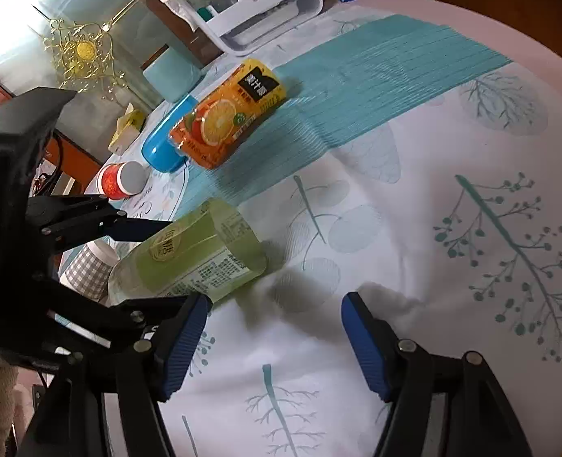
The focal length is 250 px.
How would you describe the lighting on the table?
Soft and fairly dim.
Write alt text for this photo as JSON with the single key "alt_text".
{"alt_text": "A black gripper over a patterned tablecloth, with drink containers and other household items nearby"}
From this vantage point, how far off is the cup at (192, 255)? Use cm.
12.9 cm
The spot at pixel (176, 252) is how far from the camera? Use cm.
13.0 cm
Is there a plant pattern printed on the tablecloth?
Yes, there is.
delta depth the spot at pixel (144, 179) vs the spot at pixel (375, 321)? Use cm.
26.4 cm
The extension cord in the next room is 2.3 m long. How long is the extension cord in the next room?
The extension cord in the next room is 2.3 m long.
